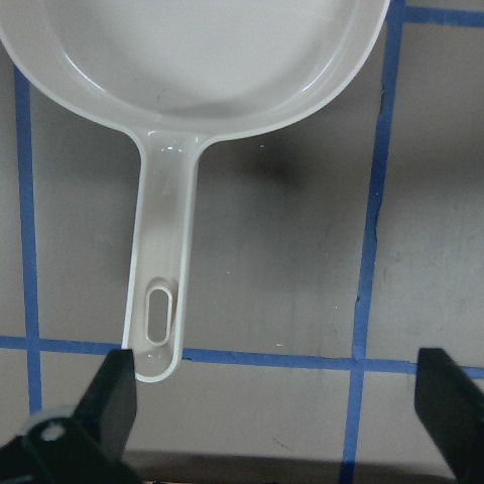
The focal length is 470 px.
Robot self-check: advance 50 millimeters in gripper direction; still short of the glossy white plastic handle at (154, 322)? yes
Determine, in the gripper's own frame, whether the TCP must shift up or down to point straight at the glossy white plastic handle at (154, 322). down
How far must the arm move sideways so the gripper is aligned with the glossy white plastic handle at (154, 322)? 0.063 meters left
